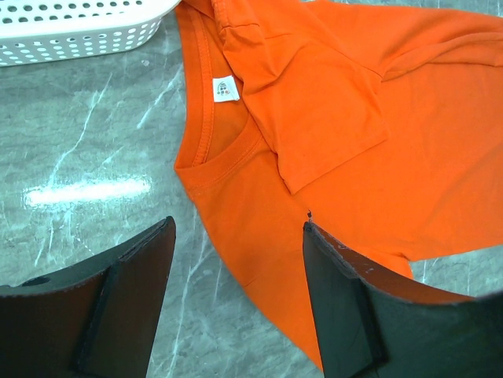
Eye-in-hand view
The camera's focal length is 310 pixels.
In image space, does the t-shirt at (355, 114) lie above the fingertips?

yes

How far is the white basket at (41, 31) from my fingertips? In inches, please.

7.4 inches

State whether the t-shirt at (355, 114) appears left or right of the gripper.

right

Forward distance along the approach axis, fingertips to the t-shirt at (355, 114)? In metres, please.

0.221 metres

